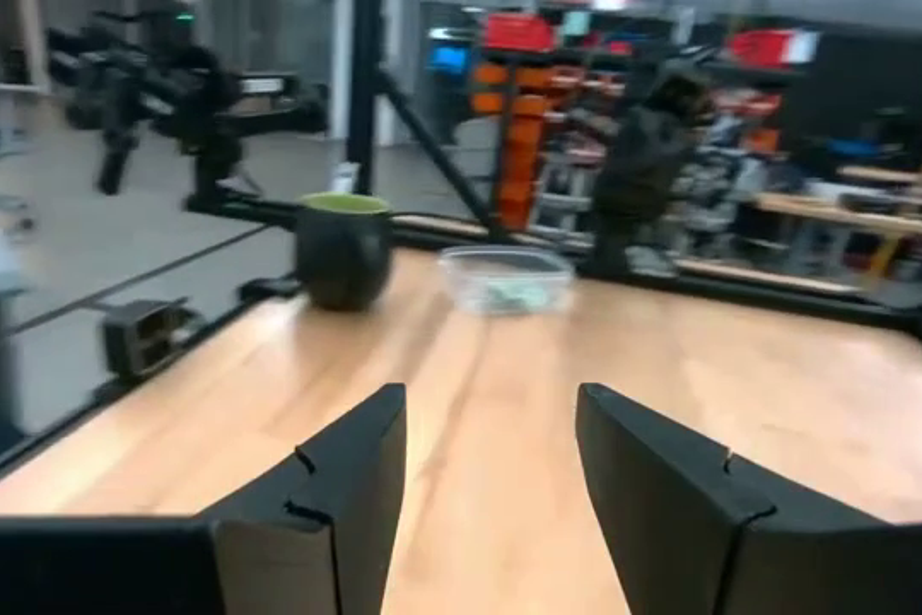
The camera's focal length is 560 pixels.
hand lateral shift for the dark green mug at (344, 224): 94 millimeters left
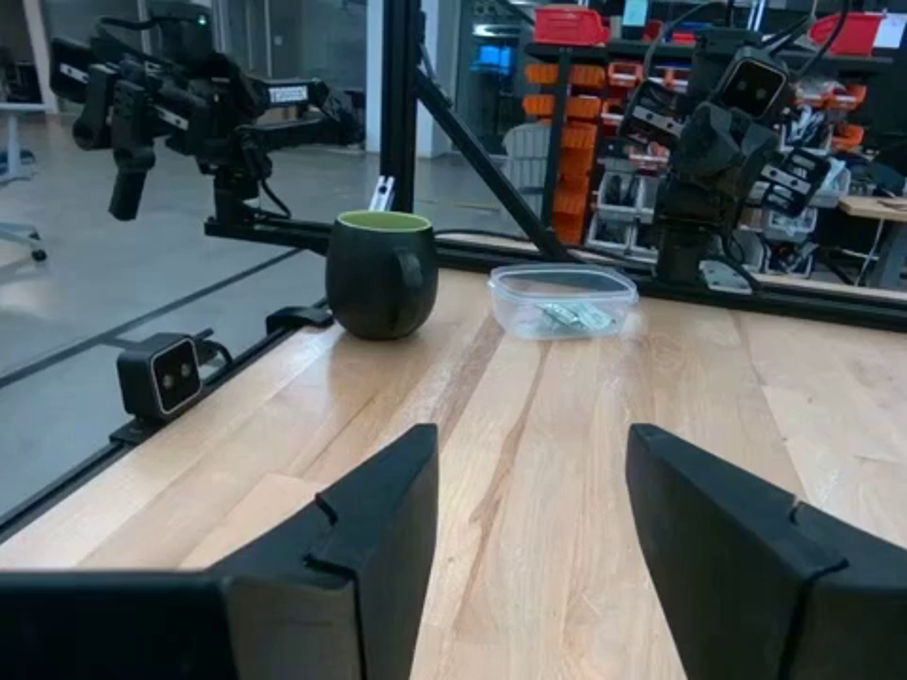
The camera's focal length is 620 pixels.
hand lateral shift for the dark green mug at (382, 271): 83 millimeters left
